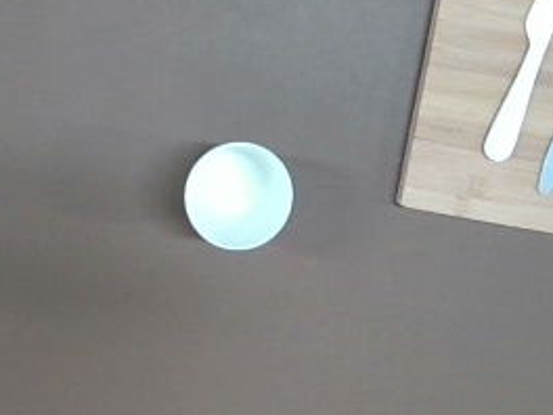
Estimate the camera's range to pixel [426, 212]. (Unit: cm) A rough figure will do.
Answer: Pixel [426, 212] sits about 67 cm away.
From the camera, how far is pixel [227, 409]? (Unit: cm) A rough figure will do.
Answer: Looks like 68 cm.
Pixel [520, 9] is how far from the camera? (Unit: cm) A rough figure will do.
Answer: About 64 cm.
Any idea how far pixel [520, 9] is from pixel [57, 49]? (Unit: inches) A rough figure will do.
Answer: I get 14 in.
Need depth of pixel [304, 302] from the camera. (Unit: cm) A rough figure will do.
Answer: That's 67 cm.
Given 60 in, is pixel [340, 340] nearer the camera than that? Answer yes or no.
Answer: Yes.
